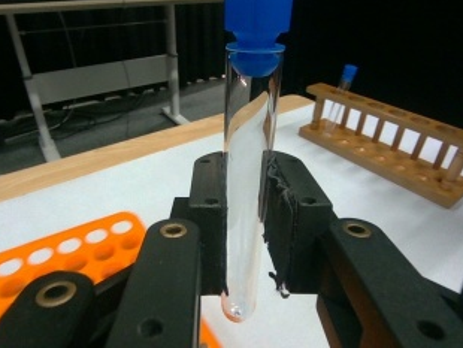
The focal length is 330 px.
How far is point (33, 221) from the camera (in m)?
0.36
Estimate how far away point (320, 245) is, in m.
0.08
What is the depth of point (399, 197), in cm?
40.9
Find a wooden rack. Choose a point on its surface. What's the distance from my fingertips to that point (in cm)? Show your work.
Where the fingertips would meet: pixel (242, 190), depth ≈ 11.4 cm
Wooden rack: pixel (438, 182), depth ≈ 41.4 cm
Forward = object depth − fingertip depth = 41.4 − 11.4 = 30.0 cm
Right of the fingertips ≈ 27.8 cm
Down from the fingertips ≈ 1.0 cm
Total distance = √(forward² + right² + down²) = √(30.0² + 27.8² + 1.0²) = 40.9 cm
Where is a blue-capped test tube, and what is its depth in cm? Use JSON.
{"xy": [257, 8], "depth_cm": 6.4}
